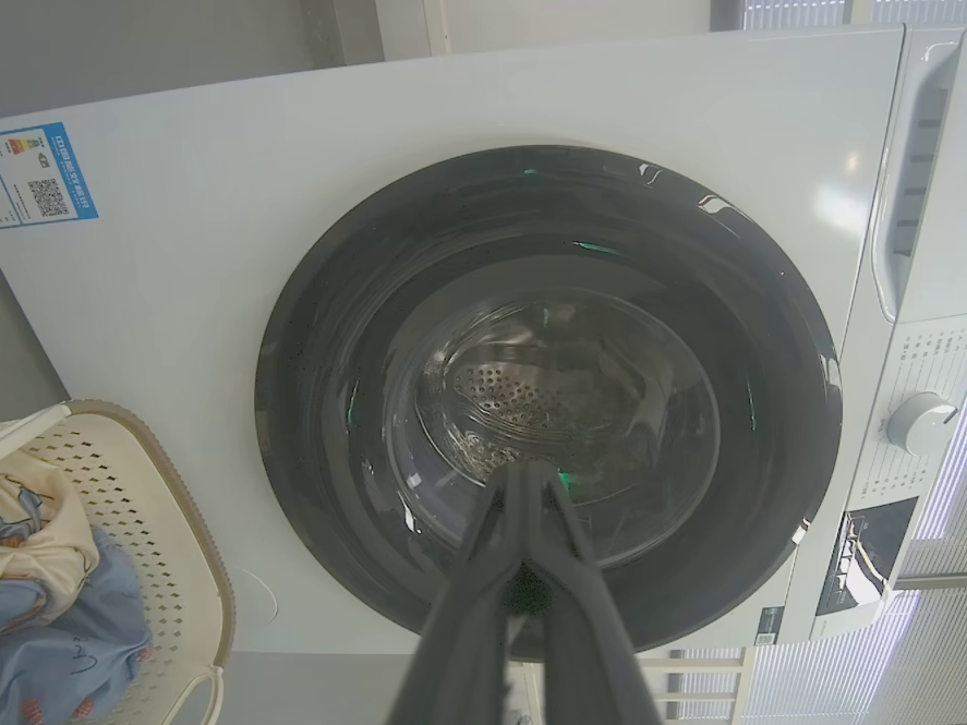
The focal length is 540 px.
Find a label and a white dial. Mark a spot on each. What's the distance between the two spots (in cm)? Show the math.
Label: pixel (21, 176), depth ≈ 37.8 cm
White dial: pixel (920, 422), depth ≈ 42.6 cm
Offset across the image ≈ 71.3 cm
Depth offset = 42.6 - 37.8 = 4.8 cm
Distance = √(offset across the image² + depth offset²) = √(71.3² + 4.8²) = 71.5 cm
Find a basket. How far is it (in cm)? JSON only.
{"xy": [169, 512], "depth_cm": 46.0}
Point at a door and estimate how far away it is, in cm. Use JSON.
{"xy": [550, 405], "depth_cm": 49.0}
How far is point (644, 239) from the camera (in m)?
0.352
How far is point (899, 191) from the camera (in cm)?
34.7
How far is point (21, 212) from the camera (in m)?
0.390
